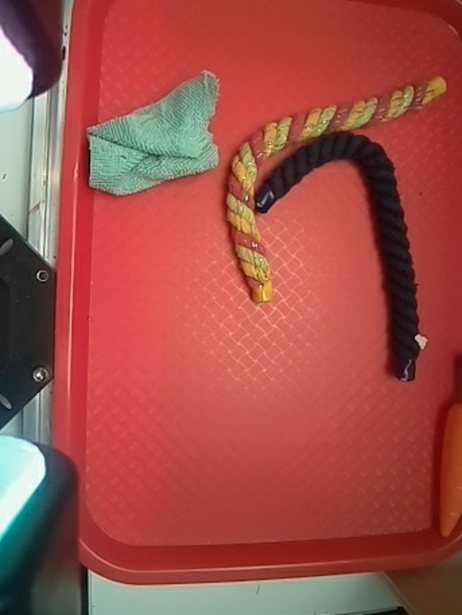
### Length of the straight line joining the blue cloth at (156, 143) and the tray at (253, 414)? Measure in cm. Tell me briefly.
Roughly 17.6 cm.

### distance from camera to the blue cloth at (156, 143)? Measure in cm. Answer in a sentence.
I'd say 24.7 cm.

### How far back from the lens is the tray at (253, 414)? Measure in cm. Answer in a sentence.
That's 28.8 cm.

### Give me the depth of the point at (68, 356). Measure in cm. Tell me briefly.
Somewhere near 25.1 cm.

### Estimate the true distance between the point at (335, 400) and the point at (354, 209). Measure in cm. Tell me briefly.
roughly 12.3 cm

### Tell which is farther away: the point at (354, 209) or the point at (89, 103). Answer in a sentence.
The point at (354, 209) sits farther back.

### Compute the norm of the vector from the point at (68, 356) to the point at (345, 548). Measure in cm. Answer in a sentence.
That's roughly 21.8 cm.

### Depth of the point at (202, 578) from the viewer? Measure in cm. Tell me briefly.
28.4 cm from the camera.

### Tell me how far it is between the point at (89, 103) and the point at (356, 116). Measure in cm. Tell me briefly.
Looks like 16.6 cm.

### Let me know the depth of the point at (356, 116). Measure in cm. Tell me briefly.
Around 27.4 cm.

